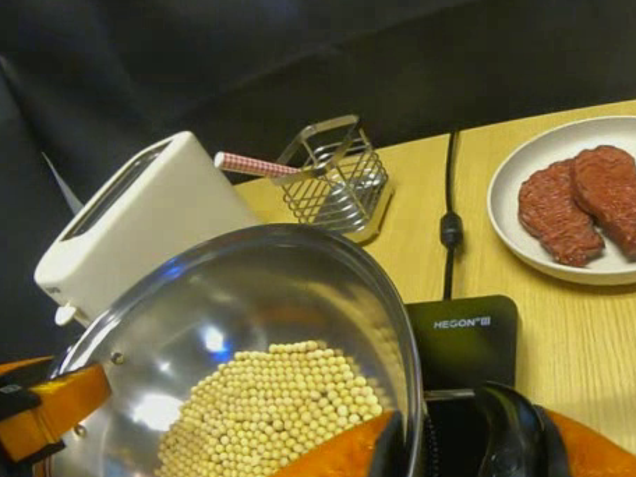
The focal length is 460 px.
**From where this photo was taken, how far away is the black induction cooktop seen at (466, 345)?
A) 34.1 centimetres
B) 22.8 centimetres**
B)

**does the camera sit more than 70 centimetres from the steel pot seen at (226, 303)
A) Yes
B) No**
B)

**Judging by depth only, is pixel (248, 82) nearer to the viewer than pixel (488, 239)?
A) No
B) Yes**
A)

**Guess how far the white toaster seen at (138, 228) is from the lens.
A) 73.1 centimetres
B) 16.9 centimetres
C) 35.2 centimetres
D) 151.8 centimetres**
C)

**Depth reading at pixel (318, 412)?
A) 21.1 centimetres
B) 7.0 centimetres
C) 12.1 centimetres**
A)

